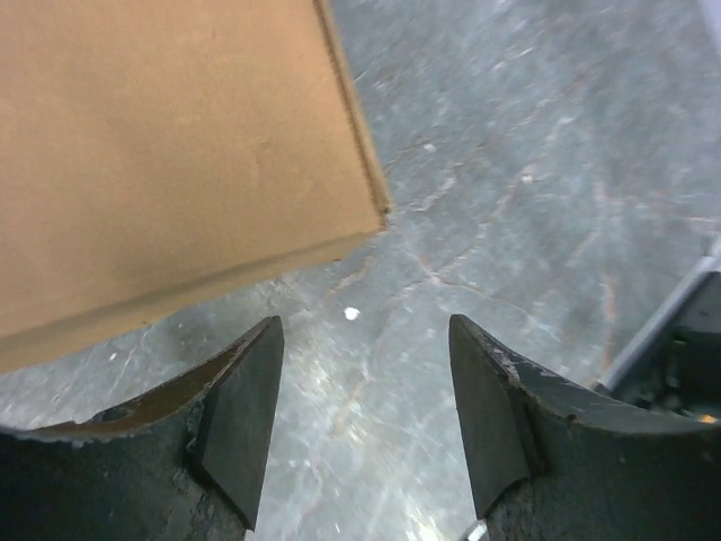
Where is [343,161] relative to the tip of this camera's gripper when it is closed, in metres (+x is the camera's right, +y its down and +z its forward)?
(-0.007, -0.061, 0.023)

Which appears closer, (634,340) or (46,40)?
(46,40)

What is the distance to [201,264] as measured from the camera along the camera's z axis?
0.482 feet

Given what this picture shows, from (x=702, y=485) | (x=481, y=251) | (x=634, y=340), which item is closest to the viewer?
(x=702, y=485)

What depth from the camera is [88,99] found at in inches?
5.32

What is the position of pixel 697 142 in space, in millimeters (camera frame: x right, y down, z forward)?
(299, -115, 393)

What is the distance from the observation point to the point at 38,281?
127 mm

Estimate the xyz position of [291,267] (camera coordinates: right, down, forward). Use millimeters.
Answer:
(-36, -1, 209)

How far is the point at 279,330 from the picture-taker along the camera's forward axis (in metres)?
0.14

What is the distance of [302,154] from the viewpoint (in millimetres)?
165

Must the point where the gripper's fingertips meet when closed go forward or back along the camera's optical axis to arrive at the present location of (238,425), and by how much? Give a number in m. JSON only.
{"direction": "back", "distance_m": 0.051}

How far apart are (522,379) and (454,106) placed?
0.23 metres

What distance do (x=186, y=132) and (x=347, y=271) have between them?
113 mm

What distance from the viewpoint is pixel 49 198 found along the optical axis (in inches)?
5.08

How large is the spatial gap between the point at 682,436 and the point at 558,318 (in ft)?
0.92

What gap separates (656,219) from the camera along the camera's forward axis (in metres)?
0.36

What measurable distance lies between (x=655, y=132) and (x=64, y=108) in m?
0.41

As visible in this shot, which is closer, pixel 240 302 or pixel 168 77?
pixel 168 77

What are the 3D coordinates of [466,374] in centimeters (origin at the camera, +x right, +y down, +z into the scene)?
(2.7, 2.9, 12.0)

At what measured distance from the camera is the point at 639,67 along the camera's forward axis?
1.192 feet

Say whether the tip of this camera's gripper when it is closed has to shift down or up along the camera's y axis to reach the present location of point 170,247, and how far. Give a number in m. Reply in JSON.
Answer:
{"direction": "up", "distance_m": 0.026}

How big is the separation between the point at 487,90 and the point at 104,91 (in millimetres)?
230

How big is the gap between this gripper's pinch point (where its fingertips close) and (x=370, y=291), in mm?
92

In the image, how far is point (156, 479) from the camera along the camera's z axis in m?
0.06

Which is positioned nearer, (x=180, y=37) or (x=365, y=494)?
(x=180, y=37)

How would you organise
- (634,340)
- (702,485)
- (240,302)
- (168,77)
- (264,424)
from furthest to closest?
1. (634,340)
2. (240,302)
3. (168,77)
4. (264,424)
5. (702,485)

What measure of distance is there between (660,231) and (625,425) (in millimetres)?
366
